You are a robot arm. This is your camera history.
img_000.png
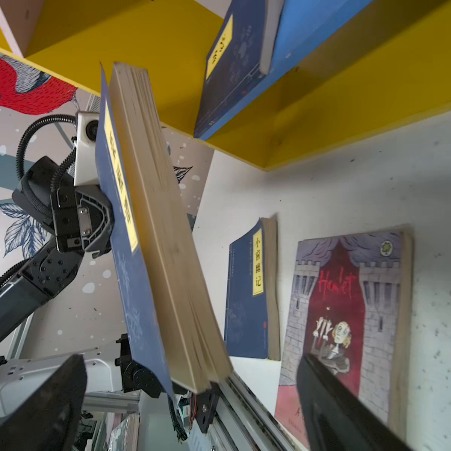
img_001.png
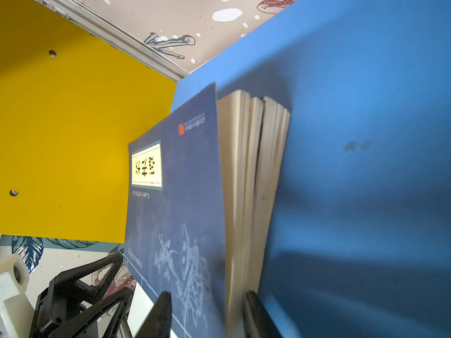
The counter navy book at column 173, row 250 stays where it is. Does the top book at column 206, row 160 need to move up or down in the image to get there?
down
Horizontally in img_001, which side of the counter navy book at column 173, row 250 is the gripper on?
right
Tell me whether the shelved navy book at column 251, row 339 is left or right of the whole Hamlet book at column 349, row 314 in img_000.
left
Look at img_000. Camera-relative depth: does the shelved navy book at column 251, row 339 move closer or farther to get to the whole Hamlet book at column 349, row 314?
closer
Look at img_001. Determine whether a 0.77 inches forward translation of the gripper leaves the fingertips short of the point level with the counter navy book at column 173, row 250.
Yes
